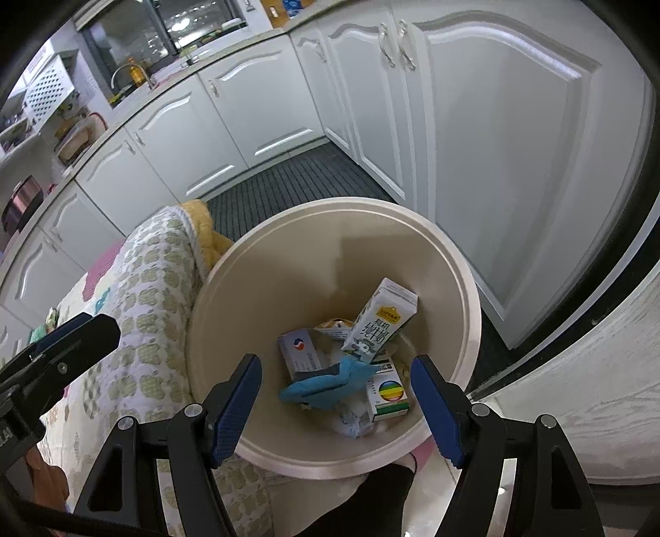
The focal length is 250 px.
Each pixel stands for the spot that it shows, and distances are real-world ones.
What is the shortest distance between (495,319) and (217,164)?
142.6 centimetres

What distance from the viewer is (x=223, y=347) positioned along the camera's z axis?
25.4cm

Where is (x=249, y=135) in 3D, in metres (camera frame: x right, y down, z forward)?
(-0.434, -0.832, 1.105)

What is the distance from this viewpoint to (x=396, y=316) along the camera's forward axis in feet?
0.94

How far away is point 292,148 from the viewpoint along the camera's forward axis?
1.25 meters

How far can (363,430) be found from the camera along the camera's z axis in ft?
1.12

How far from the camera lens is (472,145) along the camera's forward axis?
0.32 metres

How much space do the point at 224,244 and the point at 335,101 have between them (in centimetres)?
85.8

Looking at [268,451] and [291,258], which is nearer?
[268,451]

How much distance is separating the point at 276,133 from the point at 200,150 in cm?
42.1

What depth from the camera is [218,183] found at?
1248 mm

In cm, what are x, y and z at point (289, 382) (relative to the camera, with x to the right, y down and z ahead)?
(-6.5, 13.7, 37.6)

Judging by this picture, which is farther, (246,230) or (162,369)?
(246,230)

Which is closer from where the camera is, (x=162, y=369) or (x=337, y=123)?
(x=162, y=369)

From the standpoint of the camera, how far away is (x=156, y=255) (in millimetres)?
203

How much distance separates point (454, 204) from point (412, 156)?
0.17m

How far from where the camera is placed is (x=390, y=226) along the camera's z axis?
252mm

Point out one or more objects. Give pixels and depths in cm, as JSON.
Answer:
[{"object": "milk carton", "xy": [382, 318], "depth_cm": 29.6}, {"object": "cloth-covered table", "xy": [153, 281], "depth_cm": 18.5}, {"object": "blue pouch", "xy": [326, 384], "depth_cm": 29.6}, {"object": "rainbow disc", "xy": [390, 393], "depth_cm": 31.6}, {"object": "white box", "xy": [301, 355], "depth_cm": 37.0}, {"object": "cream round bin", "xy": [454, 264], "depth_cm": 19.4}]
